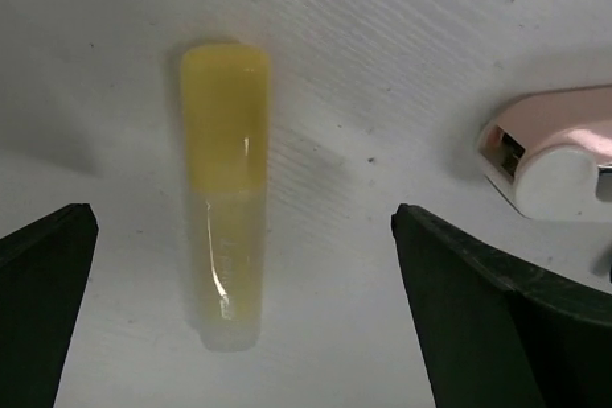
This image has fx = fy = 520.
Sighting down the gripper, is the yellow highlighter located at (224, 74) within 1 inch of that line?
Nope.
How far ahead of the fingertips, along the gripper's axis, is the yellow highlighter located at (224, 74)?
Estimated 0.020 metres.
